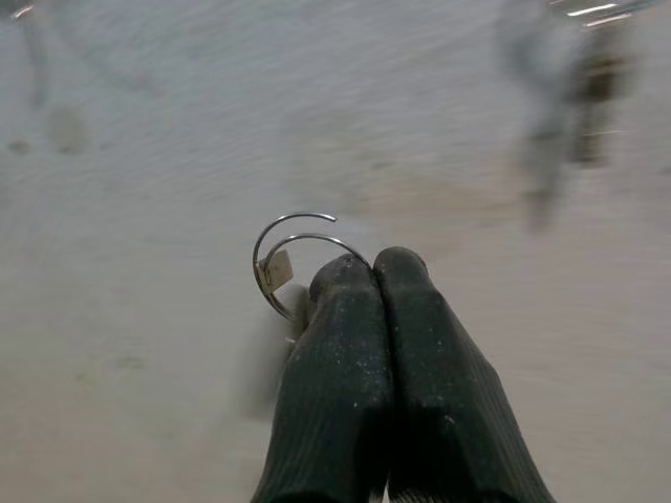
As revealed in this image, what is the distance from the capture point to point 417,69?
0.522 feet

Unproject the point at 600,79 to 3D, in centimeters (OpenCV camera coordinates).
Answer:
(8.9, -5.5, 14.2)

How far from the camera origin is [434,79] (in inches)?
6.26

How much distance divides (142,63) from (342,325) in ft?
0.544

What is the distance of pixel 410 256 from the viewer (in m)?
0.094

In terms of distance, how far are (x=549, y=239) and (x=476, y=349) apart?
0.417 feet

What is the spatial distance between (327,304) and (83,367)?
34.5cm

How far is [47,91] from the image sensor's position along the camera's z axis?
19.9cm

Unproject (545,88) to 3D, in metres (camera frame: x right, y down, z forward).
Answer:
(0.074, -0.055, 0.148)

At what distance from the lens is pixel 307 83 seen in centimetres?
17.2

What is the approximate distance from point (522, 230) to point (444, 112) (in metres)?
0.059

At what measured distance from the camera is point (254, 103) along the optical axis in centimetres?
17.9

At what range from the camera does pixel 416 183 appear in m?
0.179

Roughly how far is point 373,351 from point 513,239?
0.135 metres

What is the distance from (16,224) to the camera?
26.0cm

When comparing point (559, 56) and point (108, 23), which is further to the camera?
point (108, 23)

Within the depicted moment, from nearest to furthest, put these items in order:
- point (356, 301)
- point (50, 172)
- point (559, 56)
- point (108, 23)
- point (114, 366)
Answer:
point (356, 301), point (559, 56), point (108, 23), point (50, 172), point (114, 366)

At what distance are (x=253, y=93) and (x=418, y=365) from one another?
0.149 m

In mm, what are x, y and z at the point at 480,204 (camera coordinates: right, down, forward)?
(60, -17, 176)

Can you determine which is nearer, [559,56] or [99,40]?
[559,56]

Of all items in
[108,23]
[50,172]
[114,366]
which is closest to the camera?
[108,23]

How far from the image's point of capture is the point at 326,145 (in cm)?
18.0

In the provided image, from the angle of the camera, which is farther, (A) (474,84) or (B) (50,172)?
(B) (50,172)
